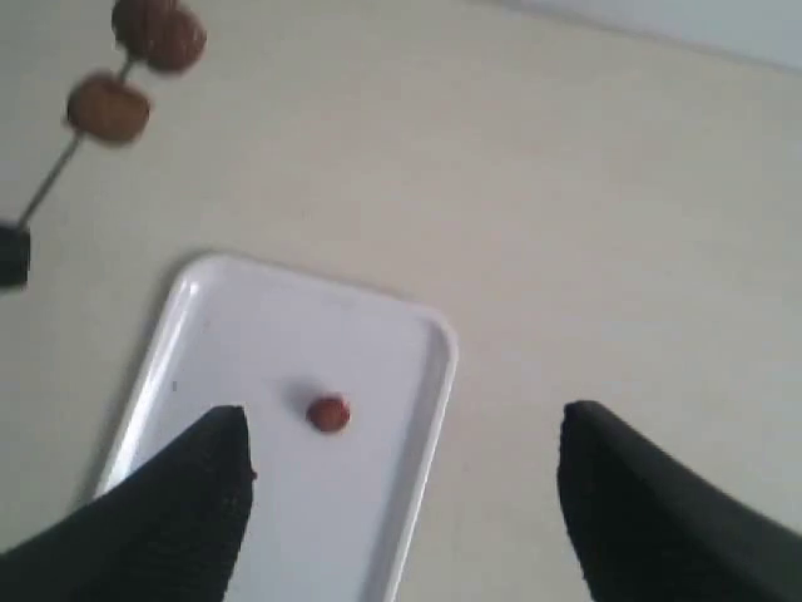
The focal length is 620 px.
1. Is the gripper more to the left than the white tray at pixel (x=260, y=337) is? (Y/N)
N
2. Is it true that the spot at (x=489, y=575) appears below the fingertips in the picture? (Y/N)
Y.
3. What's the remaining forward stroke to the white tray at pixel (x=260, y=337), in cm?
About 27 cm, forward only.
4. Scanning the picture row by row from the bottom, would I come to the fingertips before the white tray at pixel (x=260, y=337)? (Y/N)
Y.
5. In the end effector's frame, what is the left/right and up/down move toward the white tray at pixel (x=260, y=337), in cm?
Shift 9 cm to the left and 11 cm down.
